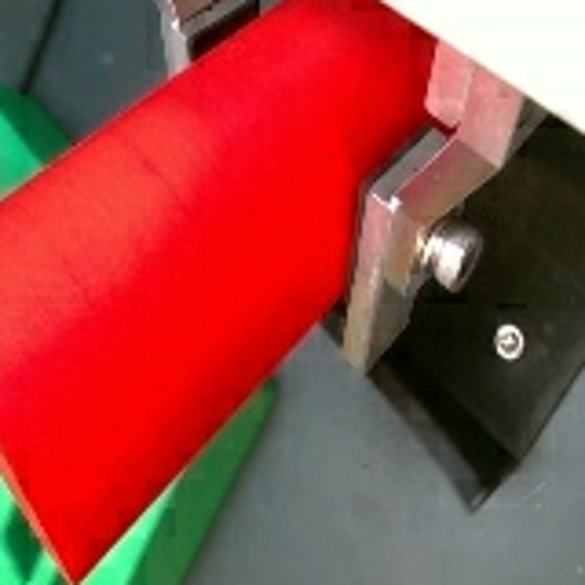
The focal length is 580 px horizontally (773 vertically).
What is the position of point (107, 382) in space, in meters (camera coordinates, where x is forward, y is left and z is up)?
(0.095, 0.031, -0.011)

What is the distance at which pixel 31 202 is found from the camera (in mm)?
102

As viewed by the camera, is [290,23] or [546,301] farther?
[546,301]

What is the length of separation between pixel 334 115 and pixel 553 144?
12.4cm

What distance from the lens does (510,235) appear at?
0.222 meters

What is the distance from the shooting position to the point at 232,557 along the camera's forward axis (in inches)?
10.81

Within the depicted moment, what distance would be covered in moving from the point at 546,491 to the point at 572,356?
0.039 meters

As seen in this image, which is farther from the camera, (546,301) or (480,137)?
(546,301)

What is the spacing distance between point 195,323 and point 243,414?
0.507ft

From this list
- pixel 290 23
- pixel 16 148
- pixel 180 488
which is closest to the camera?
pixel 290 23

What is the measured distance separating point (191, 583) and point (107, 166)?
0.220m

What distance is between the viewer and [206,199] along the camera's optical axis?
10.8cm

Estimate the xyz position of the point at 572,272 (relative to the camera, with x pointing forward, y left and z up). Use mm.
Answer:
(211, -99, 5)

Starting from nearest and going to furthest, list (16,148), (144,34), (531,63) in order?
(531,63) < (16,148) < (144,34)

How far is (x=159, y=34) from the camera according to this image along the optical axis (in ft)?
1.055

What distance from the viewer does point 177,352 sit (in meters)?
0.102

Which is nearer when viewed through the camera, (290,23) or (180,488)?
(290,23)

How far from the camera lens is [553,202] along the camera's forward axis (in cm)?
21.6

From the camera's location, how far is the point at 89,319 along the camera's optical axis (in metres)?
0.094

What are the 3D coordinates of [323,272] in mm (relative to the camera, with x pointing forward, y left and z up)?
(128, -7, 3)

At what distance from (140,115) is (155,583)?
0.199 m

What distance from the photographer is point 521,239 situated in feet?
0.720

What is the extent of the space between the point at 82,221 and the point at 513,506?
0.184m
